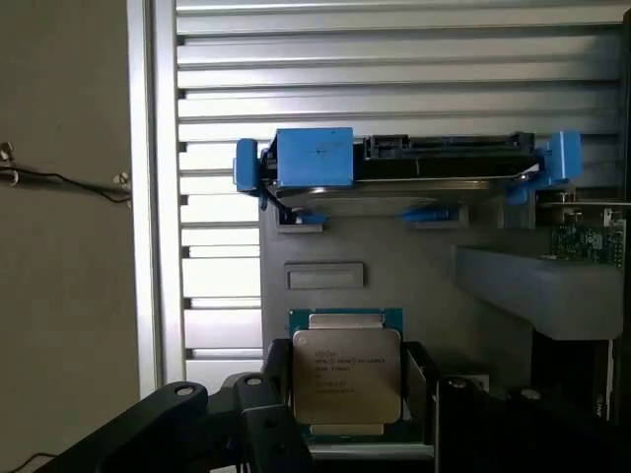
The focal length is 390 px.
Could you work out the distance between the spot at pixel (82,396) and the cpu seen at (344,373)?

approximately 128.7 cm

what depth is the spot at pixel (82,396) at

approximately 113.4 cm

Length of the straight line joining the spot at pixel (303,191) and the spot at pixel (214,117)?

approximately 18.3 cm

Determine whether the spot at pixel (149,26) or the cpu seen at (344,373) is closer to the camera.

the cpu seen at (344,373)

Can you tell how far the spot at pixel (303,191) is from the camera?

approximately 13.7 cm

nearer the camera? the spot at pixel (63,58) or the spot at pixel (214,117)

the spot at pixel (214,117)

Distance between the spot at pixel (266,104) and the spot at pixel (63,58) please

approximately 114.0 cm

